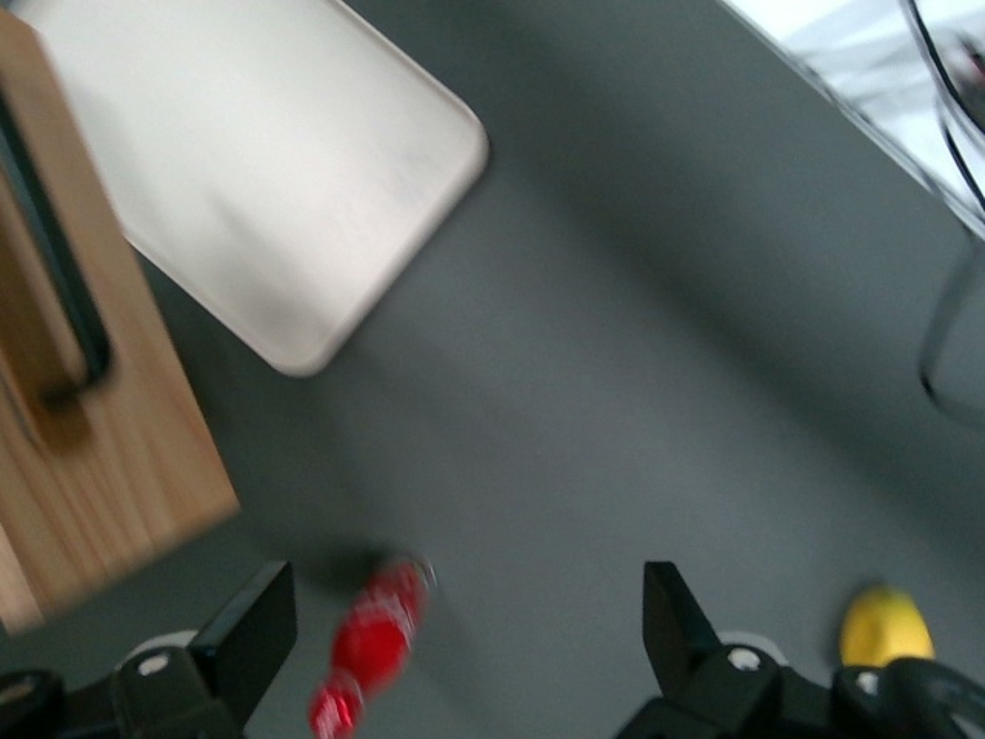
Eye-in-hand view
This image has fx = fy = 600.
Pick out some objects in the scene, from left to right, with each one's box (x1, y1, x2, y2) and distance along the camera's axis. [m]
white tray: [14, 0, 486, 376]; 0.506 m
red soda bottle: [308, 557, 434, 739]; 0.395 m
yellow lemon: [840, 585, 934, 667]; 0.463 m

